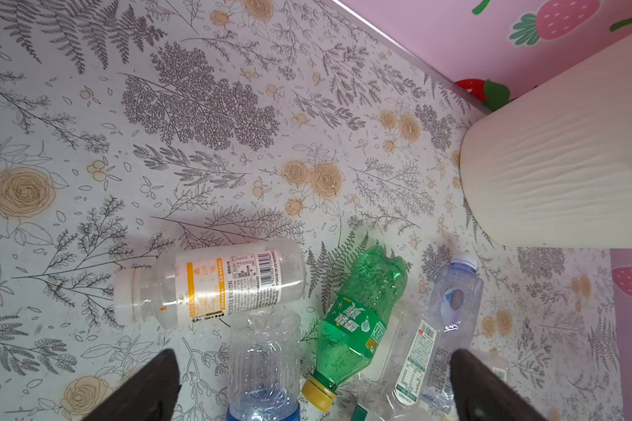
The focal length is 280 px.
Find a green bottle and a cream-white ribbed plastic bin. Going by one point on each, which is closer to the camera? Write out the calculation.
Green bottle: at (354, 323), depth ≈ 27.0 cm
Cream-white ribbed plastic bin: at (570, 160), depth ≈ 32.2 cm
Comparison: 27.0 < 32.2
Answer: green bottle
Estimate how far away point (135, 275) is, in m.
0.215
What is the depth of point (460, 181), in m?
0.459
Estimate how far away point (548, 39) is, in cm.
41.6
